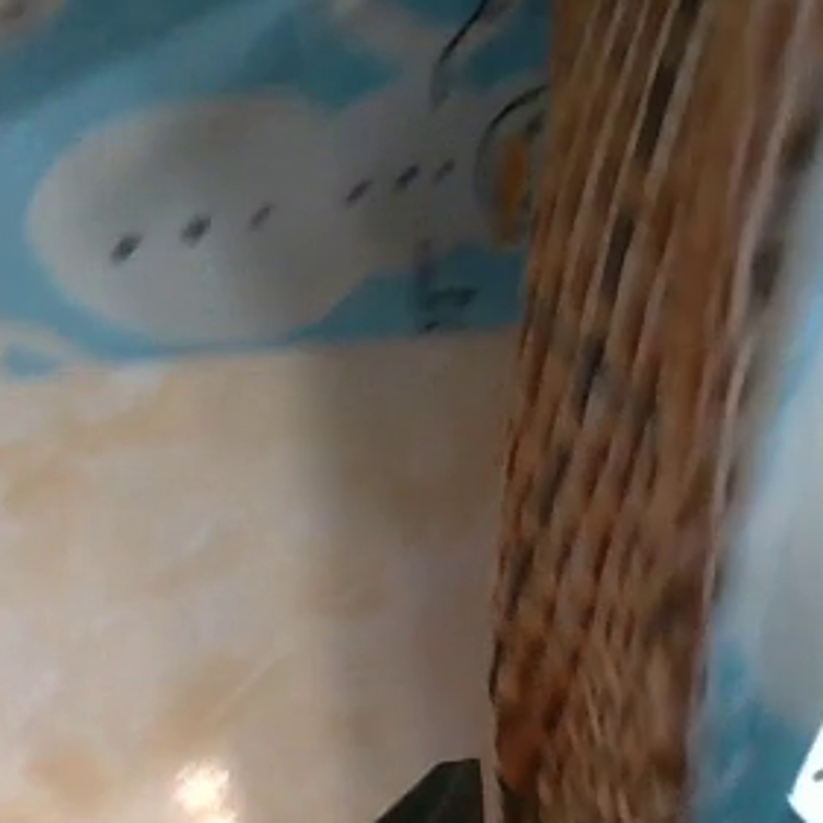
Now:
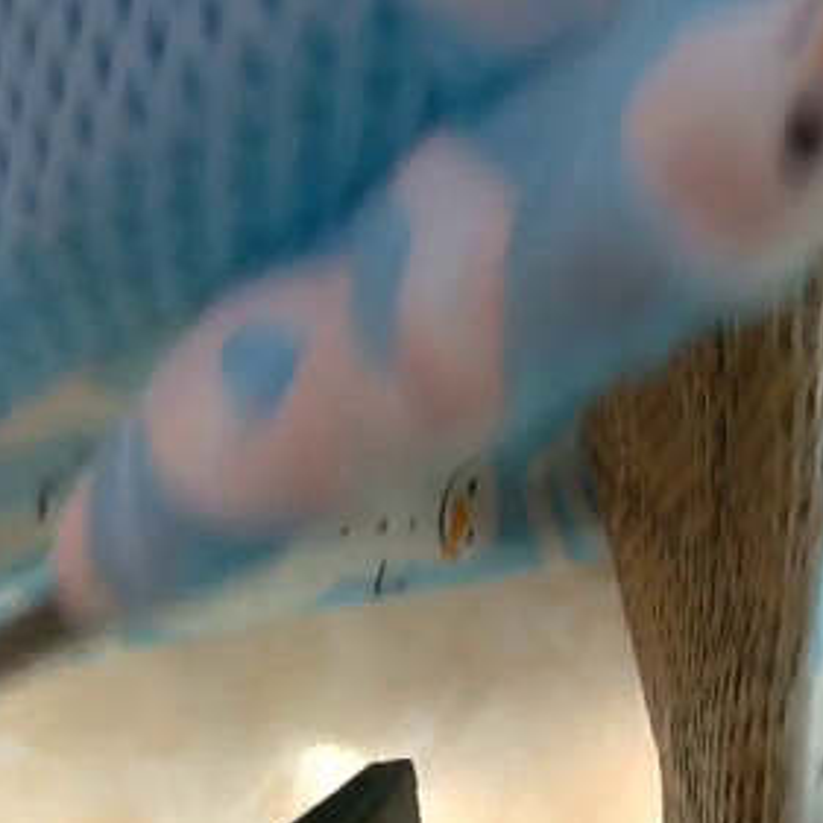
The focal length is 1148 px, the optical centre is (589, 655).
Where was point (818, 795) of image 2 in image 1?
moved
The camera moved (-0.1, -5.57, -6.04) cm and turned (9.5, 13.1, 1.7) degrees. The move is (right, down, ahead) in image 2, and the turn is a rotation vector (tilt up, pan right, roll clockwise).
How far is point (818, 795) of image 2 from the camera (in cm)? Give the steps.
Same point in image 1: it moved, so can't triangulate
Depth: about 10.1 cm
